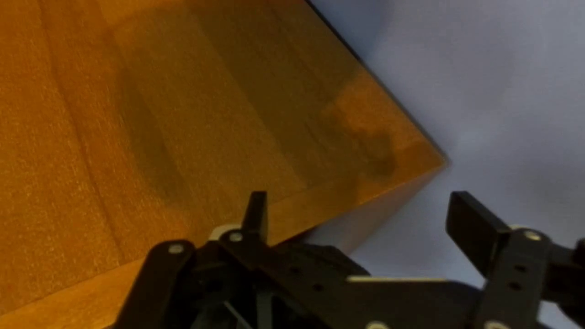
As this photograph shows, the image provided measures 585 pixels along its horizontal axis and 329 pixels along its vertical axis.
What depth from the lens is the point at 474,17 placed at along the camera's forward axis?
12.05 inches

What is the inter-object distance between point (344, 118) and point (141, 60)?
20.9cm

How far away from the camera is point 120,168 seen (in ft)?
0.839

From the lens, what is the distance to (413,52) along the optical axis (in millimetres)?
367

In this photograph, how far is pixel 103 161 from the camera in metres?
0.256

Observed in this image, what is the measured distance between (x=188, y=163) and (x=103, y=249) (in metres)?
0.087

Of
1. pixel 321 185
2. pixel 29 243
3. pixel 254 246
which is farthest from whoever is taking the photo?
pixel 321 185

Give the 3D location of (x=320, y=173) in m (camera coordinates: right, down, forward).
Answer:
(0.024, 0.006, 0.302)

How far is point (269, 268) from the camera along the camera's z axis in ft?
0.299

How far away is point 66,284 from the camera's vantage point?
0.204 m

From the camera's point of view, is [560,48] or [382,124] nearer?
[560,48]

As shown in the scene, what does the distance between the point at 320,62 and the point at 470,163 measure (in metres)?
0.201

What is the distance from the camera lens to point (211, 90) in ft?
1.071

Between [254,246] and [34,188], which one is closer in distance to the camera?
[254,246]

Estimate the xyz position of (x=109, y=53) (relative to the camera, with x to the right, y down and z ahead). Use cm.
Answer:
(-17.6, -10.8, 32.0)

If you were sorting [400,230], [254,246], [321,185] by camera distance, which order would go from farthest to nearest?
[400,230]
[321,185]
[254,246]

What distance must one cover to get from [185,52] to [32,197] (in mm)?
195

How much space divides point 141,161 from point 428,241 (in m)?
0.358

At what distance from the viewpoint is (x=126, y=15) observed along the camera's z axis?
0.357 m

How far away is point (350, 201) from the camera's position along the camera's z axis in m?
0.293

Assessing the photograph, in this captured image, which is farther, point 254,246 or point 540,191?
point 540,191

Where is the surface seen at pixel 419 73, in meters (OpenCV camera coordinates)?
(0.138, -0.103, 0.370)

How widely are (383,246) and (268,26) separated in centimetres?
35.2
